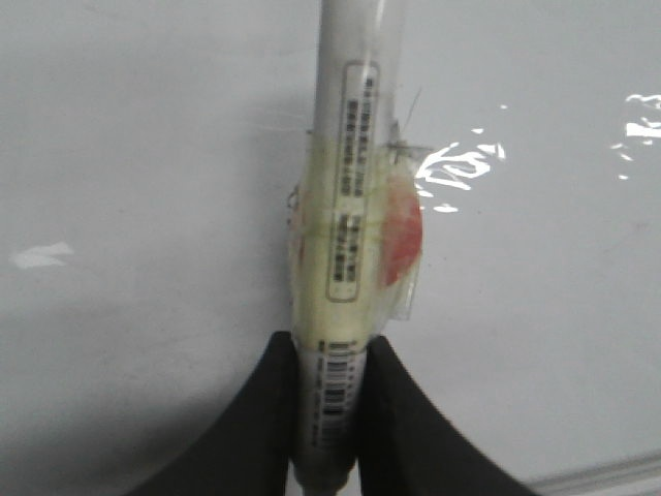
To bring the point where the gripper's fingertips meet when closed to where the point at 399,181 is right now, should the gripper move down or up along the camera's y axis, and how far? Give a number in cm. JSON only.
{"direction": "up", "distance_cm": 4.2}

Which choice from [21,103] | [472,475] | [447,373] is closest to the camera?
[472,475]

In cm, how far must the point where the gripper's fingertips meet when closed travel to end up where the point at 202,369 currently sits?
4.4

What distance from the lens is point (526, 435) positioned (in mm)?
156

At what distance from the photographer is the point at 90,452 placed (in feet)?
0.47

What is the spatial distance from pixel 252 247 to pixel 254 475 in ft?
0.26

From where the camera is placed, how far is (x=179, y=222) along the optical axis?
0.14 m

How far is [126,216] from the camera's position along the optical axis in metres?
0.13

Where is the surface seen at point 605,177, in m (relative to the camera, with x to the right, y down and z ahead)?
(0.078, -0.014, 0.146)

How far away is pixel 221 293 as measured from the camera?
139mm

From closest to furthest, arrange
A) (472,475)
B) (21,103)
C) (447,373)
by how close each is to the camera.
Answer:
(472,475)
(21,103)
(447,373)

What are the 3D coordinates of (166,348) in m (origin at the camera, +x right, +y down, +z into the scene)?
(-0.045, 0.033, 0.140)

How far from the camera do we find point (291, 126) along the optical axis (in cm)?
13.4

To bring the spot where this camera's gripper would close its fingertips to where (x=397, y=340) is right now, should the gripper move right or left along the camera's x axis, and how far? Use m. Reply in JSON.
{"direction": "right", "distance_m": 0.019}

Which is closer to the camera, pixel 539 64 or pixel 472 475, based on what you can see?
pixel 472 475

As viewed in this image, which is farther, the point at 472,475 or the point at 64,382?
the point at 64,382

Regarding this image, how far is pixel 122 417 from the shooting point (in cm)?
14.2

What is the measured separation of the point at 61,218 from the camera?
132 mm

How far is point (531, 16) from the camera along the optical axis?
0.446 feet

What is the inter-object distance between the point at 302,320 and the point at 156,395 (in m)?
0.07

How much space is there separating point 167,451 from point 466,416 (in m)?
0.09

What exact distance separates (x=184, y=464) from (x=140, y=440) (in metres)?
0.09

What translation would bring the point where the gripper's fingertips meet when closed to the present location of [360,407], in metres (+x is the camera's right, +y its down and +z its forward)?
(0.006, 0.002, -0.016)

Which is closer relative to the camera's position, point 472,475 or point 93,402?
point 472,475

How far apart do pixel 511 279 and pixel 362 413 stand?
0.228 ft

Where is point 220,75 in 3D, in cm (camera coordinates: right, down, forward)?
(-2.8, -3.9, 13.1)
